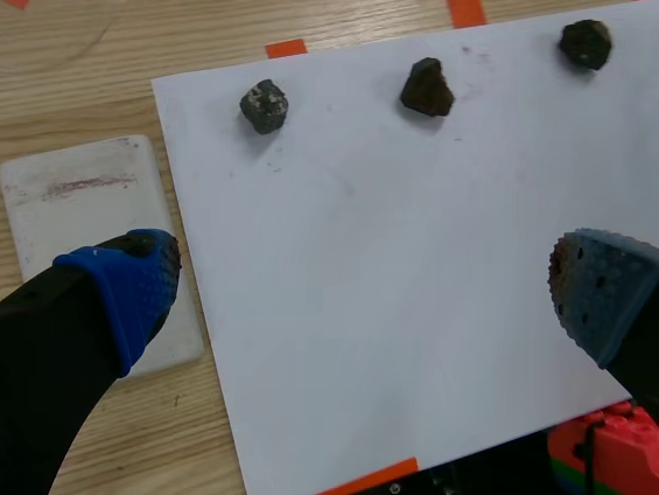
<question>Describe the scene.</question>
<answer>A large white sheet of paper lies on a wooden surface, with three dark, rough stones near its top edge. A white plate with a reddish streak sits to the left, and pieces of orange tape are around the paper. Two blue-tipped gripper fingers reach in from the sides, and something red is at the bottom right.</answer>
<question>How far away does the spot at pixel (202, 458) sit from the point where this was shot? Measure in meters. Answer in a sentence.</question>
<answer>It's about 0.197 m away.</answer>
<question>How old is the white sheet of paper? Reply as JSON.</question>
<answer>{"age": null, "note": "can't tell from the photo"}</answer>
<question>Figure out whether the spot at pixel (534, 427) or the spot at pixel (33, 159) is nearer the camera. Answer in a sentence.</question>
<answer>That's the spot at pixel (33, 159).</answer>
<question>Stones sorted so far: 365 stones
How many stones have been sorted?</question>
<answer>365 stones</answer>
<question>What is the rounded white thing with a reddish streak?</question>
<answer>A flat white plate or tile</answer>
